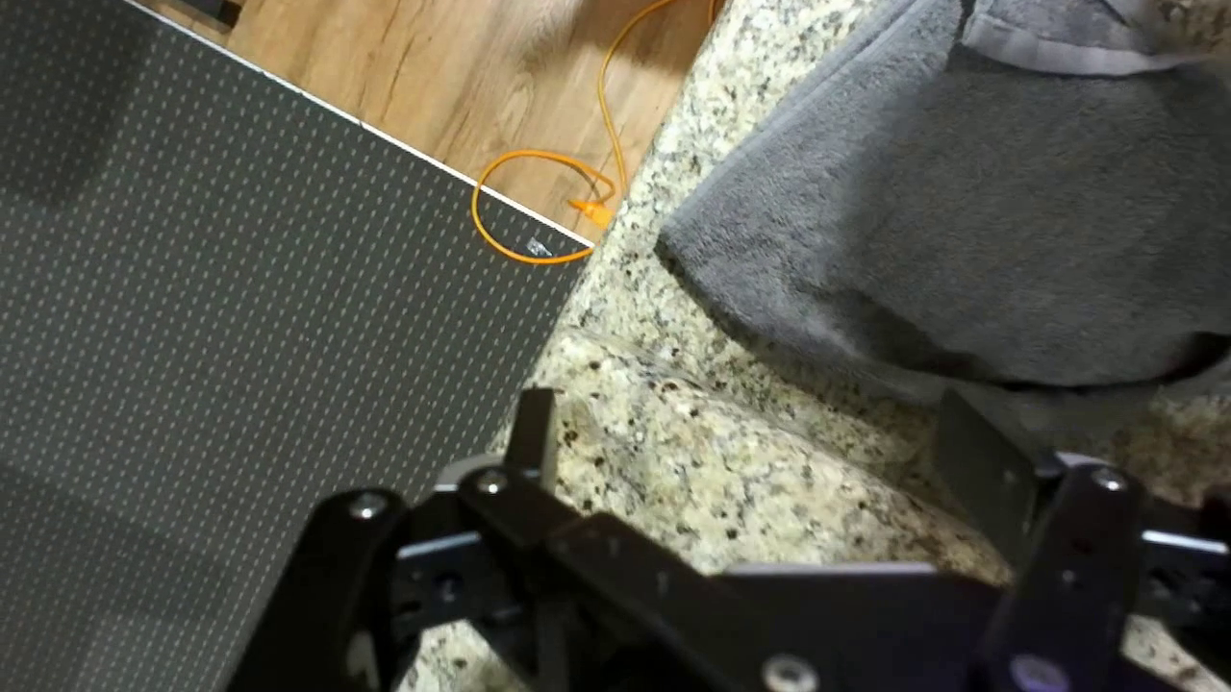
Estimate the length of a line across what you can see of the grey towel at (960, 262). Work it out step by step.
Physical span ≈ 20.8 cm
Opposite edges: (920, 401), (1017, 69)
Span in pixels = √((1017 − 920)² + (401 − 69)²) = 346 px
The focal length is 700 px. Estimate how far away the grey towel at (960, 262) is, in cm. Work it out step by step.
Distance = focal length × physical span / span in pixels = 700 × 20.8 / 346 = 42.1 cm
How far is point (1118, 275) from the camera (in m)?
0.43
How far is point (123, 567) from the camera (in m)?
1.46
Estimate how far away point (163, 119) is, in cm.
126.7
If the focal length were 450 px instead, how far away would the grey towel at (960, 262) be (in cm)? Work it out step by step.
Distance = focal length × physical span / span in pixels = 450 × 20.8 / 346 = 27.1 cm
